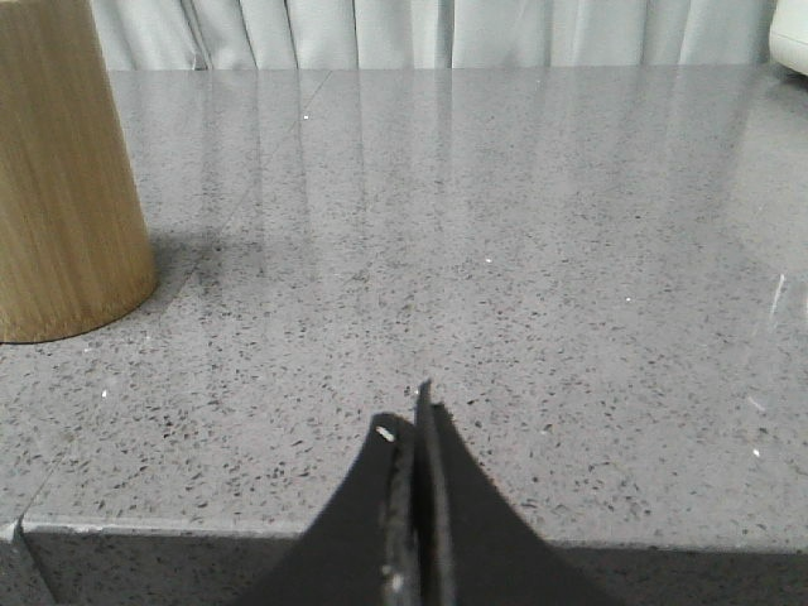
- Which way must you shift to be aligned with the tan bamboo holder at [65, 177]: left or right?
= left
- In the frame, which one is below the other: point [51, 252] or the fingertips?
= the fingertips
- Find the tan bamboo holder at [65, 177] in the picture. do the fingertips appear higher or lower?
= lower
